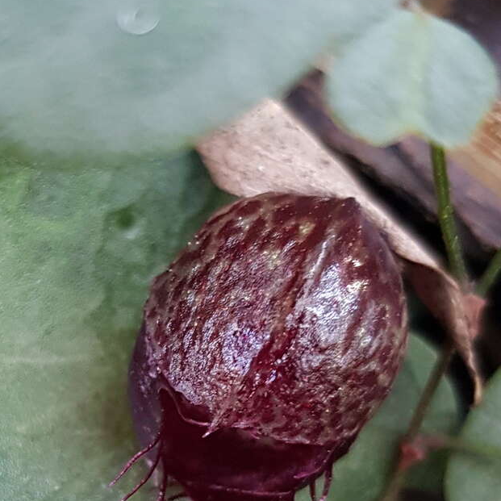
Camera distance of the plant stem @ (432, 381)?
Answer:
8 centimeters
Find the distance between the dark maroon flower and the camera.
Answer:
7 centimeters
